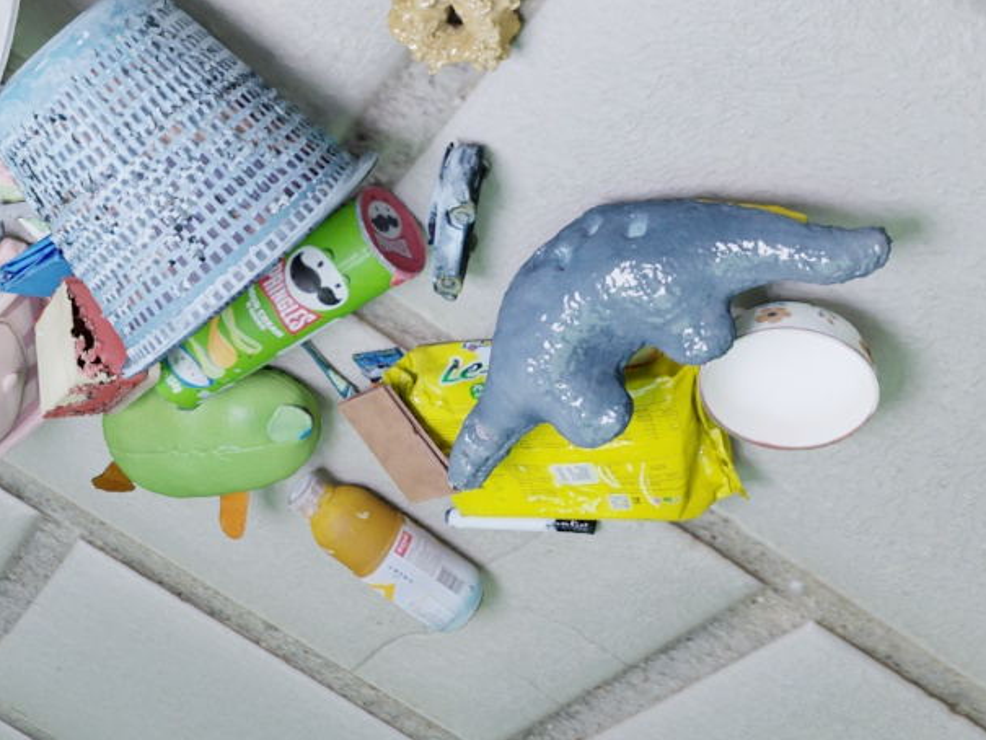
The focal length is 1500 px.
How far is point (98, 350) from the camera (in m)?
1.105
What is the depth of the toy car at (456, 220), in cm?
102.8
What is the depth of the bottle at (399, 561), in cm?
130.7
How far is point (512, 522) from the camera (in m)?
1.249
